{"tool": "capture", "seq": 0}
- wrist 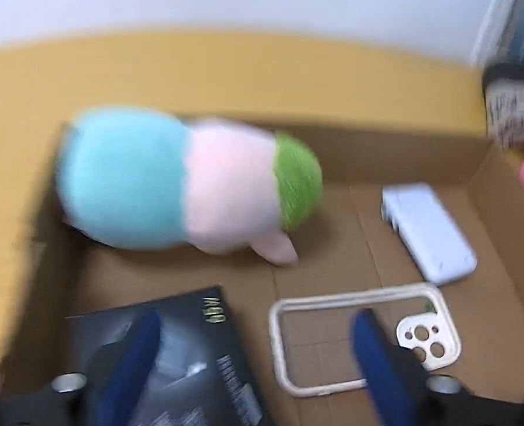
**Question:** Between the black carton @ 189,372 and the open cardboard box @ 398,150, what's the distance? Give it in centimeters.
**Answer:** 30.1cm

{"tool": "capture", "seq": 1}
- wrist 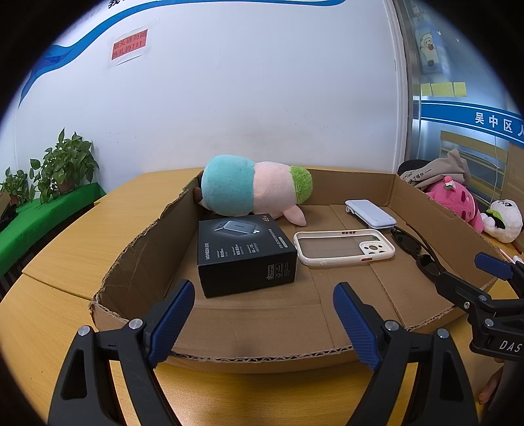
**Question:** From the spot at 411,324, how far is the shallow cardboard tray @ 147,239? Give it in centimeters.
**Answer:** 28.9cm

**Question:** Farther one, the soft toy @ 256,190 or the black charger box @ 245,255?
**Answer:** the soft toy

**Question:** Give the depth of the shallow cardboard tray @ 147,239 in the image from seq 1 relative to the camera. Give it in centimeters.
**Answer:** 17.9cm

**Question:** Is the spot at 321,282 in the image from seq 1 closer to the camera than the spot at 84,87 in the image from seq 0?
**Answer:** yes

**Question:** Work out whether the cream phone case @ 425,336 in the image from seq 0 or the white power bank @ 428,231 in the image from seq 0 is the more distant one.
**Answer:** the white power bank

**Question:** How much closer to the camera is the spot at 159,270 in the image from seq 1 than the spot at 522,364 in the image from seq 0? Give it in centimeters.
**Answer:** 5.2cm

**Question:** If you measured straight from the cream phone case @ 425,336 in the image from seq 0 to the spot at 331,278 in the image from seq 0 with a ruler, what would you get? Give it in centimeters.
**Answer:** 9.5cm

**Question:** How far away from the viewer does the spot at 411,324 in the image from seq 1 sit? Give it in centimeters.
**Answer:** 15.2cm

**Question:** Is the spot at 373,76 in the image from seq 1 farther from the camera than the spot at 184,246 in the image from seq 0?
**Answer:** yes

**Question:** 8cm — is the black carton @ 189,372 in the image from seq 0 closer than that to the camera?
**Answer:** no

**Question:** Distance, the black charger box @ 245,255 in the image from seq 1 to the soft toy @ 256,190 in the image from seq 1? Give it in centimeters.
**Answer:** 14.0cm

